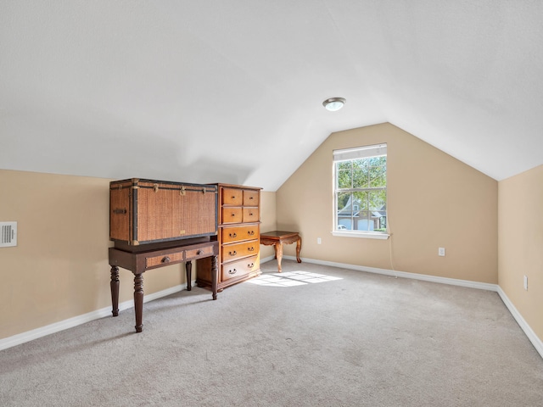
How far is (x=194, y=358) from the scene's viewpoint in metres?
1.79

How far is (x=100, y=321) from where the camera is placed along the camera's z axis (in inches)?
91.6

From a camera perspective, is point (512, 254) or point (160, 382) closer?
point (160, 382)

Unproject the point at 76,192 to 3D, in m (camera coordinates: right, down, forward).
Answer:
(-1.78, -0.10, 2.28)

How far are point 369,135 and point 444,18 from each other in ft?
10.1

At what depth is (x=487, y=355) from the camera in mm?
1804

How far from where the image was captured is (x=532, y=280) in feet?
6.61

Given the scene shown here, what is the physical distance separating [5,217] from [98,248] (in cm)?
70

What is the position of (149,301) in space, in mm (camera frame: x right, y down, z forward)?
(-1363, 1097, 2793)

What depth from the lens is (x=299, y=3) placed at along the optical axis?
1404 mm

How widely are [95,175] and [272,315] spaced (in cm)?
219

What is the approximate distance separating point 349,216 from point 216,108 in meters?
2.86

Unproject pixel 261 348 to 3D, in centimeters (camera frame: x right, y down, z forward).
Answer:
(-7, 111, 190)

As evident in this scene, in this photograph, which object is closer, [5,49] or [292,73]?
[5,49]

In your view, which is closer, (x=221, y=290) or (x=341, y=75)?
(x=341, y=75)

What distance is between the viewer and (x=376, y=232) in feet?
12.9

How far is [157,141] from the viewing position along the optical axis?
2.40 meters

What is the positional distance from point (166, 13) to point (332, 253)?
3853mm

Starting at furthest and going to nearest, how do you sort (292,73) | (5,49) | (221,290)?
1. (221,290)
2. (292,73)
3. (5,49)

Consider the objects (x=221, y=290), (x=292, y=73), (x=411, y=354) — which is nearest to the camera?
(x=411, y=354)

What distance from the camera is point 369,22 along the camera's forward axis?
135 centimetres

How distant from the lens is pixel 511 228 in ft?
8.41

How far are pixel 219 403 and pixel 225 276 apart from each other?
1.82 meters
